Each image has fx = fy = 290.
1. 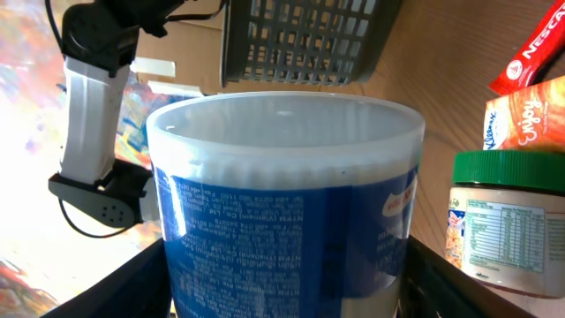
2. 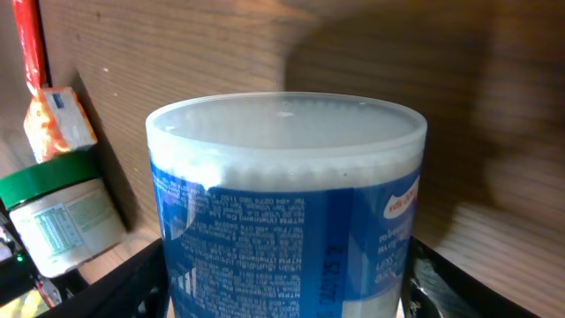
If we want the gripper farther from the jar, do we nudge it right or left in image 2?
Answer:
right
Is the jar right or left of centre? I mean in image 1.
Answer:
right
